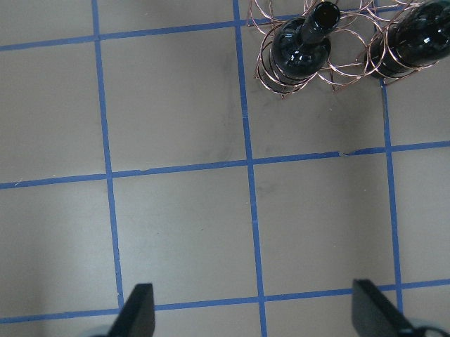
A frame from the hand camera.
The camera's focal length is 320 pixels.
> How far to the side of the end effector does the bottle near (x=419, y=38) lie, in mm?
right 222 mm
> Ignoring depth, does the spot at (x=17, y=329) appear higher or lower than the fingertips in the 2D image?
lower
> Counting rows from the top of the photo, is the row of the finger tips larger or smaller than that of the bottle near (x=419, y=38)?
larger
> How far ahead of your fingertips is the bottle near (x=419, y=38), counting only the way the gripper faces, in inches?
9.9 in
